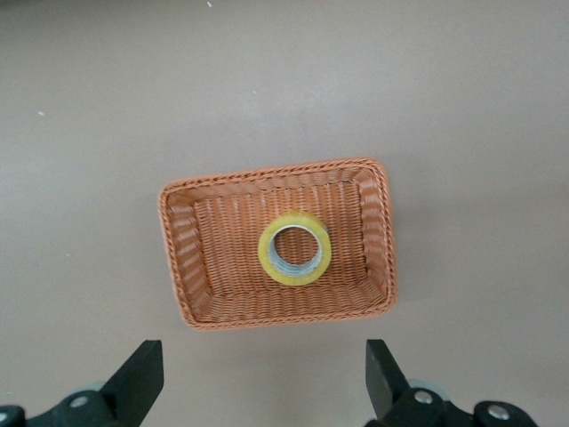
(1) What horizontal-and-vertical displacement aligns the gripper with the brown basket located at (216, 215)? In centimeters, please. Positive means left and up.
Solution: [+10.9, +2.8]
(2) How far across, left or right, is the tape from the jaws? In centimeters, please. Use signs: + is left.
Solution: -1.6
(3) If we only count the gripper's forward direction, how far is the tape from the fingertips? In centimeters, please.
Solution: 38.5
